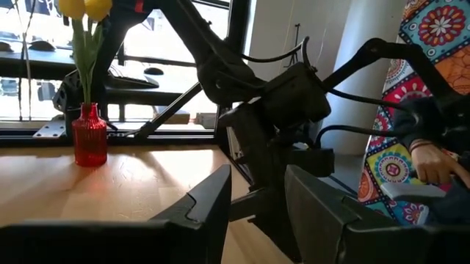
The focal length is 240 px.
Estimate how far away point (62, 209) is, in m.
0.36
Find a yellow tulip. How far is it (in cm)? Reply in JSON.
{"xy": [93, 13], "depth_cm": 34.8}
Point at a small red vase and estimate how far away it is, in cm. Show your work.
Location: (89, 125)
Opposite edges: (87, 104), (92, 166)
Size in pixels = √((92 - 87)² + (166 - 104)²) = 62 px
True size ≈ 12.5 cm
Depth = focal length · true size / size in pixels = 240 · 12.5 / 62 = 48.4 cm
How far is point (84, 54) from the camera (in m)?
0.40
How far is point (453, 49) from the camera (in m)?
1.36
